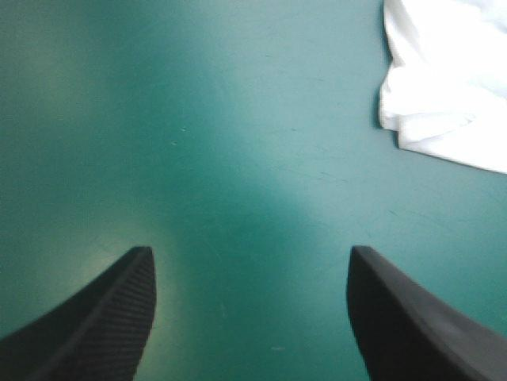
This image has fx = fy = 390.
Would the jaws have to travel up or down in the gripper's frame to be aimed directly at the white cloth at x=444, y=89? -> up
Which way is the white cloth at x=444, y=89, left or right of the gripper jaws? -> right
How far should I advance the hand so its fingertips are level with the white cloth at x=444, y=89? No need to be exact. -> 8 inches
